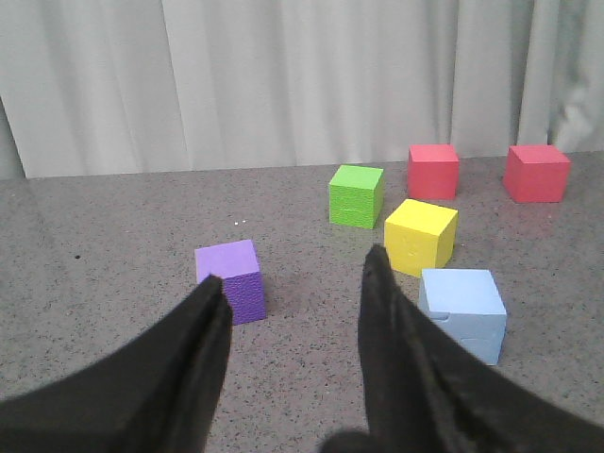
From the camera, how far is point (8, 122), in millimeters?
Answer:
Around 770 mm.
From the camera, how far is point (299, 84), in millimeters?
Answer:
Around 730 mm.
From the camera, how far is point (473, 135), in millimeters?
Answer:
Around 755 mm.
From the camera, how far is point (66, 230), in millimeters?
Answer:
Around 649 mm.
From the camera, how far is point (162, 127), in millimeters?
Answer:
Around 766 mm.
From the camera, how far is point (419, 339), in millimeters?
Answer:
Around 89 mm.
